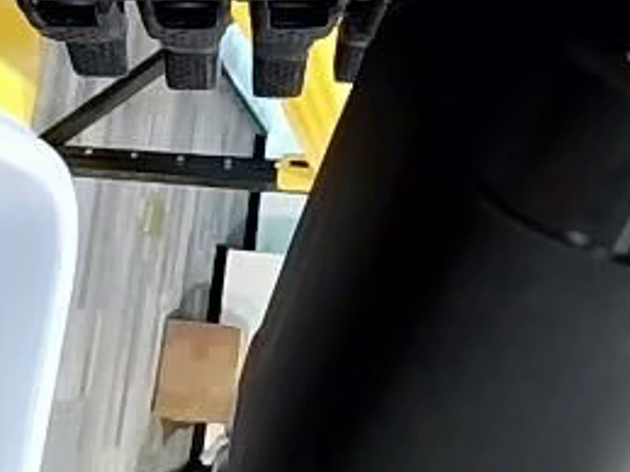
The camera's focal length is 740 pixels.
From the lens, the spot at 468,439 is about 0.074 m away.
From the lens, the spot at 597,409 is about 0.071 m away.
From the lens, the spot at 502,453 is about 0.074 m away.
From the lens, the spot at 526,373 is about 0.069 m away.
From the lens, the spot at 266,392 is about 0.086 m away.
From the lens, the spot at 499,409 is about 0.072 m away.
